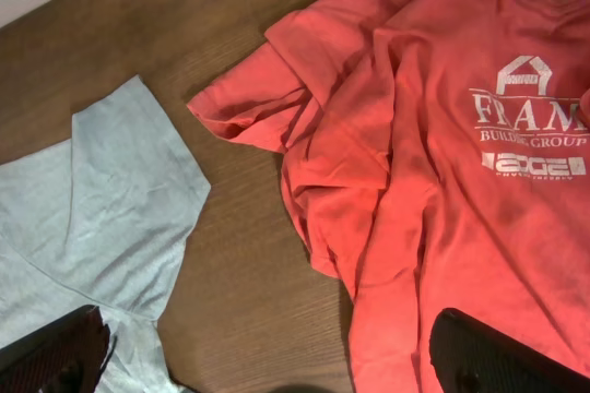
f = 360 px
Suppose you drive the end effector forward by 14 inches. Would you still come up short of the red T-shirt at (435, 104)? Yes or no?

no

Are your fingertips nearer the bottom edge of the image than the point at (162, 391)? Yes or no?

no

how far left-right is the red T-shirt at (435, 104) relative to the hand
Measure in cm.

right 12.5

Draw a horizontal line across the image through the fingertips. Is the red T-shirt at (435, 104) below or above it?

above

